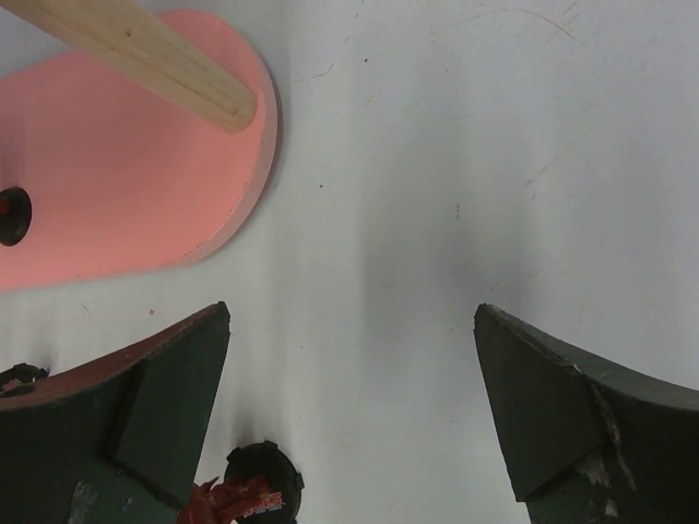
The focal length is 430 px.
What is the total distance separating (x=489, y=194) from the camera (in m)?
0.234

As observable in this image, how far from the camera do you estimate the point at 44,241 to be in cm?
32.1

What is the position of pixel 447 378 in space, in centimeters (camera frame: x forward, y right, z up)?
(23.4, 5.1, -6.2)

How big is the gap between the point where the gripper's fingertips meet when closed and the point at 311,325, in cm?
12.1

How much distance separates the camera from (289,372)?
0.269 metres

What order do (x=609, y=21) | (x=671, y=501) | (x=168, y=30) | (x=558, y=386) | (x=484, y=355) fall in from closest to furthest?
(x=671, y=501), (x=558, y=386), (x=484, y=355), (x=168, y=30), (x=609, y=21)

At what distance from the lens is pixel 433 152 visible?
247mm

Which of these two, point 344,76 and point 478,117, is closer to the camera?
point 478,117

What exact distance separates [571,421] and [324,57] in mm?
264

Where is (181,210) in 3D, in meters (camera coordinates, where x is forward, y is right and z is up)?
(0.273, -0.111, 0.035)

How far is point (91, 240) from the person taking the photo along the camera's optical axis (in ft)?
0.990

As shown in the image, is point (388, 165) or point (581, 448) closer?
point (581, 448)

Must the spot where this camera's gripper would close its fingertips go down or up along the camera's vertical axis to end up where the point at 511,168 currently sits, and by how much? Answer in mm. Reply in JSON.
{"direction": "up", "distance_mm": 69}

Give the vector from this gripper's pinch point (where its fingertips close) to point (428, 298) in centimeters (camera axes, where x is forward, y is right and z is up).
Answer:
(9.2, 4.3, -0.2)

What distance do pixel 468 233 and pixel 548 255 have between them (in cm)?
4.3

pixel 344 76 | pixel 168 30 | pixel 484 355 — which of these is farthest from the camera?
pixel 344 76

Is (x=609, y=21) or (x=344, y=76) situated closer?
(x=609, y=21)

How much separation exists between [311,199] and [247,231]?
0.052m

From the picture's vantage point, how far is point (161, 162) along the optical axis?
283 mm

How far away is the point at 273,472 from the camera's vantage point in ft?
0.855

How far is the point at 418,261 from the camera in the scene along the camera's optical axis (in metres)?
0.245

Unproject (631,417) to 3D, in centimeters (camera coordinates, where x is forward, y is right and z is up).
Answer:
(6.5, 4.3, -2.3)

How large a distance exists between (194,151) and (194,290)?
0.096 meters

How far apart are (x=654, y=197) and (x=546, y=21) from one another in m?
0.111

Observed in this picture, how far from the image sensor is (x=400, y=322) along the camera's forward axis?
24.6 centimetres

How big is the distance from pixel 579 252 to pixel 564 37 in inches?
4.57

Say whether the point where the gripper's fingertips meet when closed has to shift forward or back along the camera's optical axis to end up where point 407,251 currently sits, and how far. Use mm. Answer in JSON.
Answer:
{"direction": "forward", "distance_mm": 98}
